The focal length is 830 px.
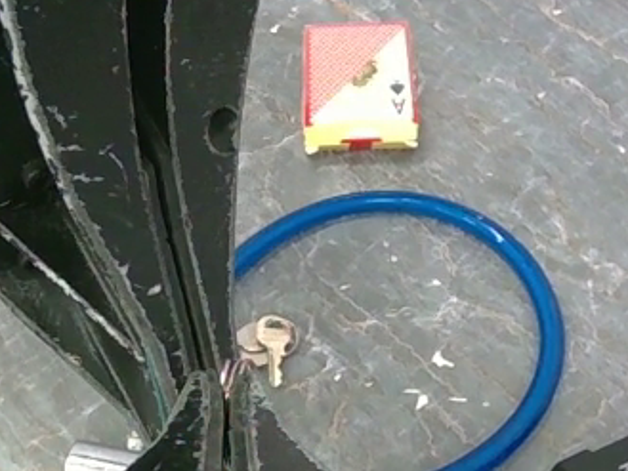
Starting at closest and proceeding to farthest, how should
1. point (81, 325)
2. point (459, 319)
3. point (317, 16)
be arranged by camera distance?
1. point (81, 325)
2. point (459, 319)
3. point (317, 16)

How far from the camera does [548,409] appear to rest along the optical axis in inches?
15.71

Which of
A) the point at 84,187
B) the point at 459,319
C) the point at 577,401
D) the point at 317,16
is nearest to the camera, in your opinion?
the point at 84,187

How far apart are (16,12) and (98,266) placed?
54 millimetres

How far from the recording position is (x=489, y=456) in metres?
0.374

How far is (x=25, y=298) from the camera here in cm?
19.0

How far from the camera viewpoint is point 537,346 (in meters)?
0.420

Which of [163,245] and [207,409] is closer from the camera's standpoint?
[207,409]

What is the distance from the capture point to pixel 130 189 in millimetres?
153

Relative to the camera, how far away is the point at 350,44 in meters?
0.525

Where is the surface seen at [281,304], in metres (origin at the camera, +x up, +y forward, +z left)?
(-0.037, 0.436, 0.018)

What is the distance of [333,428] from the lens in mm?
394

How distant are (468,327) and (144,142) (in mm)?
296

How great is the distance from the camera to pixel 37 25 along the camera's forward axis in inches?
5.17

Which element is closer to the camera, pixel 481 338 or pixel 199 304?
pixel 199 304

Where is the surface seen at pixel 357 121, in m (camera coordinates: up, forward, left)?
(0.065, 0.486, -0.024)

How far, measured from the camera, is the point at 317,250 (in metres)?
0.456

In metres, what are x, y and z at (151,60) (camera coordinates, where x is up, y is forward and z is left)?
(0.032, 0.153, 0.030)

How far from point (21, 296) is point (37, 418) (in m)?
0.231

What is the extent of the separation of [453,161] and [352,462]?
19.6 centimetres

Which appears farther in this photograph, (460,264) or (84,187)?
(460,264)

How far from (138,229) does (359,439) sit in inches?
10.27

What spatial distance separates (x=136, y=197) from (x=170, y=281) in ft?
0.059
